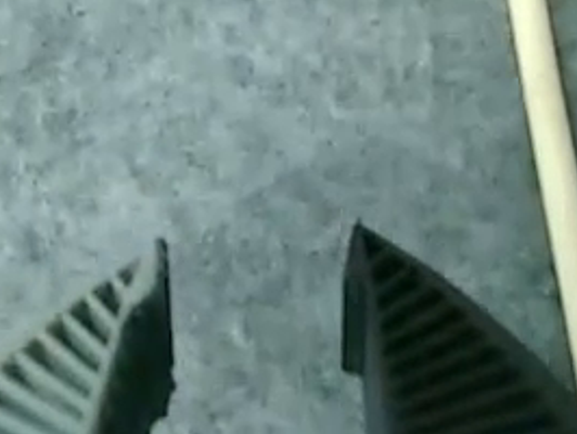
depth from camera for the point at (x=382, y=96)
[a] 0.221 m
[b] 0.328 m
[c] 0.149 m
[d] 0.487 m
c
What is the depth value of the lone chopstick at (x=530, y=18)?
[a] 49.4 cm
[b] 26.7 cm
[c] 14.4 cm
c
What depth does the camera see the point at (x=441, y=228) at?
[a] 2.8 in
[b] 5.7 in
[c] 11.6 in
b
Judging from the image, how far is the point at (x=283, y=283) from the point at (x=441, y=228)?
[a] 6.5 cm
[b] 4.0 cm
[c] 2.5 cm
c
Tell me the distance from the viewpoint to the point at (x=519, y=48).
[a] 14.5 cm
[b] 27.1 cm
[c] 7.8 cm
a
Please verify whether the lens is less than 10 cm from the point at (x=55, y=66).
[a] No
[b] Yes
a
